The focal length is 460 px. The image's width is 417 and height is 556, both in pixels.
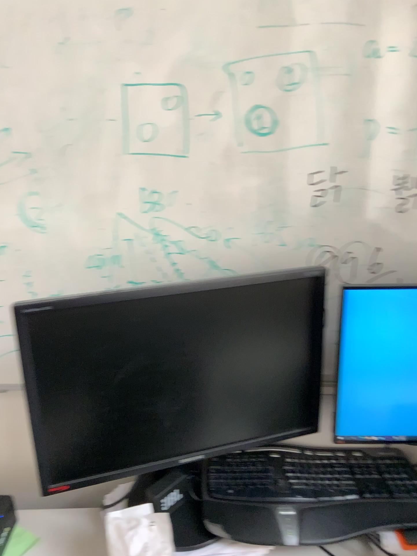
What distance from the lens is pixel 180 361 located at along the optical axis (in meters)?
0.85

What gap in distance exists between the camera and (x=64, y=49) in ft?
2.83

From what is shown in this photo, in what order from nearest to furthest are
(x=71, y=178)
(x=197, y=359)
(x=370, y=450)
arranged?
(x=197, y=359)
(x=71, y=178)
(x=370, y=450)

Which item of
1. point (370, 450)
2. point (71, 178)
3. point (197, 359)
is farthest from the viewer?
point (370, 450)

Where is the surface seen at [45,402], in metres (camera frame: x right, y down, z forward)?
(-0.28, 0.21, 0.79)

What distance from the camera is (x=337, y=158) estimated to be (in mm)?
915

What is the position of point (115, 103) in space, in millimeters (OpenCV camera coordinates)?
(-181, -336, 889)

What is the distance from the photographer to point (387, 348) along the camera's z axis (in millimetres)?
868

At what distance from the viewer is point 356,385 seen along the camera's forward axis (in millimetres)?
895

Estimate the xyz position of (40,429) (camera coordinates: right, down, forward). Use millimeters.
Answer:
(-294, 264, 813)

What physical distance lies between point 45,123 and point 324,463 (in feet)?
3.08

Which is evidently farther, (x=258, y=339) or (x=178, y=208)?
(x=178, y=208)

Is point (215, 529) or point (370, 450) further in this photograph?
point (370, 450)

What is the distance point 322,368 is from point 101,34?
0.84m

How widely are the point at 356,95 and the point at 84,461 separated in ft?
2.78

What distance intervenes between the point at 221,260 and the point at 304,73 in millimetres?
398

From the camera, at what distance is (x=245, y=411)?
923 mm

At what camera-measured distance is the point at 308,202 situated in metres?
0.94

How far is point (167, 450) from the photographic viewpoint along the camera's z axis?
897 mm

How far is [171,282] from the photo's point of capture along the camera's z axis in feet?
2.65

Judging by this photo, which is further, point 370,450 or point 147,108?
point 370,450

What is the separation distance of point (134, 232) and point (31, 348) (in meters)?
0.33

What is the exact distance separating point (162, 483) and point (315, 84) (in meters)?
0.84
